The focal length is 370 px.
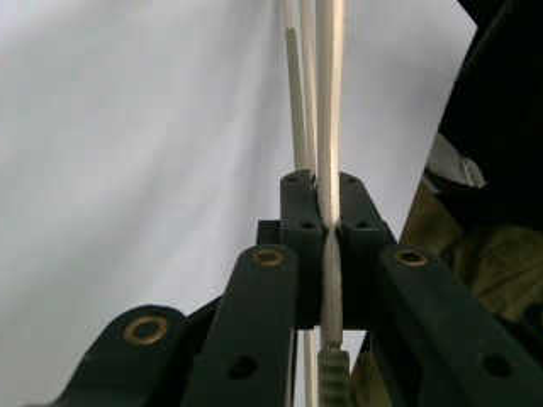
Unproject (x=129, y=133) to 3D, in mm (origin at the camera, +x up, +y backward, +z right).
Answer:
(32, -171, -64)

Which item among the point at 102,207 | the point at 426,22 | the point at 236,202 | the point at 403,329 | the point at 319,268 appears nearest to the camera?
the point at 403,329

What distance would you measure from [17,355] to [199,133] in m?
0.116

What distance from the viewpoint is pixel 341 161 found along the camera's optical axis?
0.778 ft

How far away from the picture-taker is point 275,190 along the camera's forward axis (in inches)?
8.00

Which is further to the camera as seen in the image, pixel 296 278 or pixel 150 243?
pixel 150 243

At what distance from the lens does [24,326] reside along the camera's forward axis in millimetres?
131

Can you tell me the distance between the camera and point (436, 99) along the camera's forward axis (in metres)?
0.329

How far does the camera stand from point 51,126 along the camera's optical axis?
15.5cm

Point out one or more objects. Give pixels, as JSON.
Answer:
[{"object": "hanger", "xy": [330, 128]}]

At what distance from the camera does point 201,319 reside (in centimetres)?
7.2

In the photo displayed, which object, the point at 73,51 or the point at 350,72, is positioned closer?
the point at 73,51

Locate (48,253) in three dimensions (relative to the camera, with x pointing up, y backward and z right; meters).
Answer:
(-0.019, -0.141, -0.082)

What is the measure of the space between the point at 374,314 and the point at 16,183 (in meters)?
0.136

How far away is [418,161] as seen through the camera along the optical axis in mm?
284

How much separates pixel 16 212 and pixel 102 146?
0.136 ft

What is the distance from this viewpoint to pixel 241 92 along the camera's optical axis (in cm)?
21.1

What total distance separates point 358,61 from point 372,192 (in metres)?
0.108
